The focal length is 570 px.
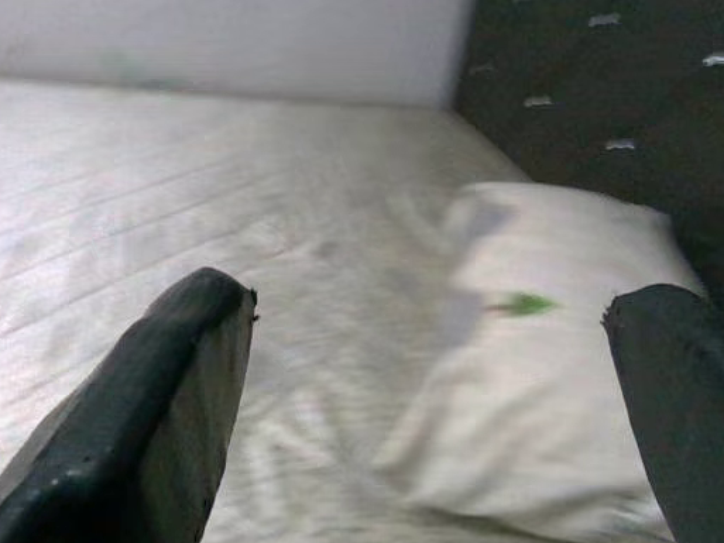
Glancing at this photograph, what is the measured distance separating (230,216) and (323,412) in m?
0.427

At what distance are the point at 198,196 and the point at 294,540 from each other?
63.2 cm

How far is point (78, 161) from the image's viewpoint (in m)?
1.007

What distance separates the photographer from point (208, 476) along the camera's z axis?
3.24 inches

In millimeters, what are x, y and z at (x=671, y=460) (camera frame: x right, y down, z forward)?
(46, 28, 82)

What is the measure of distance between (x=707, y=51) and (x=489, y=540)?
73.6cm

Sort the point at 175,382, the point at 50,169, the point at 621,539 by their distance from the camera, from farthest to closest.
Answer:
the point at 50,169
the point at 621,539
the point at 175,382

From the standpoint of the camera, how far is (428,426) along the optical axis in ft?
1.601

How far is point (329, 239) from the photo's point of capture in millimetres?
904

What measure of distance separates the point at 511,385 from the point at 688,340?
0.440 metres

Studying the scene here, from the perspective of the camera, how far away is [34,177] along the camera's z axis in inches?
36.97

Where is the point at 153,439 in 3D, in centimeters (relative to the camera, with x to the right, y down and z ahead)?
(-2.2, 1.8, 6.2)

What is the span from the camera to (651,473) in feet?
0.292

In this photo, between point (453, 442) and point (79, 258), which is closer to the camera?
point (453, 442)

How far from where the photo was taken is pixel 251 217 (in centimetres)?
92.4

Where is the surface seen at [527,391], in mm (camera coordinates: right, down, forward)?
(144, 106, 493)

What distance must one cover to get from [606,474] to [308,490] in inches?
10.25

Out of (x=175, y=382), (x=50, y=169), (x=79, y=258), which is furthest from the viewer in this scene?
(x=50, y=169)

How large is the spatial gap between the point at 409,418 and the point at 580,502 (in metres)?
0.157

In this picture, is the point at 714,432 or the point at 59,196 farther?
the point at 59,196

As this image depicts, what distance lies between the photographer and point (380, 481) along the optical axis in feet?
1.779

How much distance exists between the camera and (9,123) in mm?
1099
